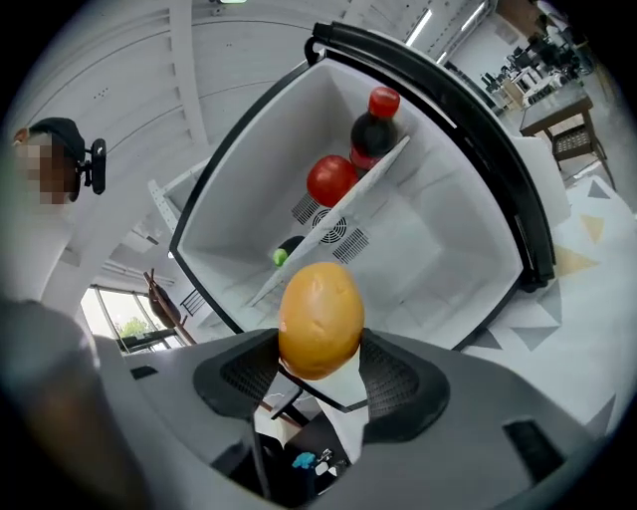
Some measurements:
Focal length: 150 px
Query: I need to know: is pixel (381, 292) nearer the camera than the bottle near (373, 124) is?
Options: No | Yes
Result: No
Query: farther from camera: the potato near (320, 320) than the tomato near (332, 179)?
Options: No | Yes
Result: No
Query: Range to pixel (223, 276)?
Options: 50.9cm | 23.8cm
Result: 23.8cm
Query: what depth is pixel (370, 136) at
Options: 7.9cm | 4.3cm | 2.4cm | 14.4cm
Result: 14.4cm
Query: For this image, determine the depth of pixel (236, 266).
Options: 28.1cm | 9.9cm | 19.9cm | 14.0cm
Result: 28.1cm
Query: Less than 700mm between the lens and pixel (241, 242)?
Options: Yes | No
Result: Yes
